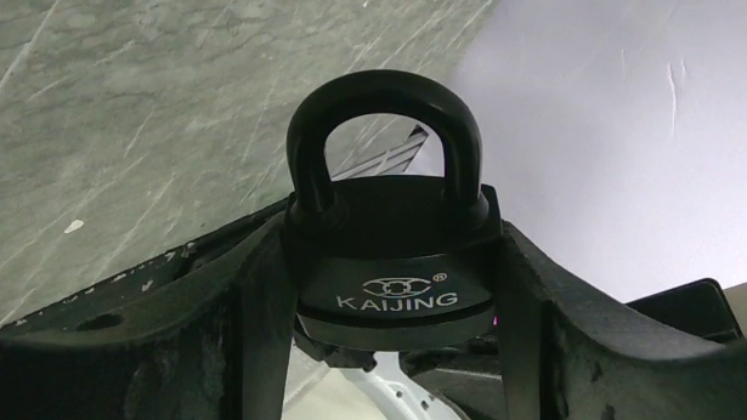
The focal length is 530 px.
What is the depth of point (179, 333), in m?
0.069
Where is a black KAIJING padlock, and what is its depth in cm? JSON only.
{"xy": [390, 238], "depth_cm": 11.9}
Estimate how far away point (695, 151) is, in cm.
57.1
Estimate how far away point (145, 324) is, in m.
0.073
